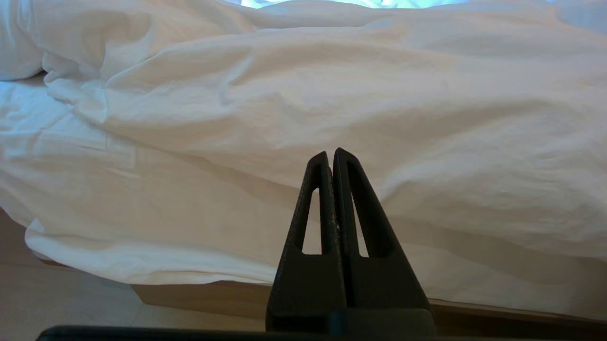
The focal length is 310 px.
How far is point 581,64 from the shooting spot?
12.05 inches

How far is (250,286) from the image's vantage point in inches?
23.30

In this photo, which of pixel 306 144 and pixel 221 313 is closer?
pixel 306 144

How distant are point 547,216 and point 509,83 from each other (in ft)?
0.439

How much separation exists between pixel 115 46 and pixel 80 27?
0.268 feet

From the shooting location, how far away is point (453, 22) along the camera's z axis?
0.340 m

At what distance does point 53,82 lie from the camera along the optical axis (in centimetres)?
47.5

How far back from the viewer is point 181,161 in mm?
408

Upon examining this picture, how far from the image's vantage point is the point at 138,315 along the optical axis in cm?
78.6

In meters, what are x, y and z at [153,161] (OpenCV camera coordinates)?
(-0.204, -0.017, 0.416)

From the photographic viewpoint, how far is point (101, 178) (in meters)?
0.459

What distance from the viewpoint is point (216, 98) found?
0.338 metres

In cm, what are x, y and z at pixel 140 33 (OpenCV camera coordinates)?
(-19.7, -16.9, 36.9)

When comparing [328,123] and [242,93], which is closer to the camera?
[328,123]

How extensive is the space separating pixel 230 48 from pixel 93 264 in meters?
0.457

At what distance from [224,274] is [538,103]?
46.5 cm

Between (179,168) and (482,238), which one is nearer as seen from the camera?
(482,238)

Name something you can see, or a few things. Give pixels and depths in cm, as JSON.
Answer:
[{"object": "bed", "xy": [198, 296], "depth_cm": 68.7}]
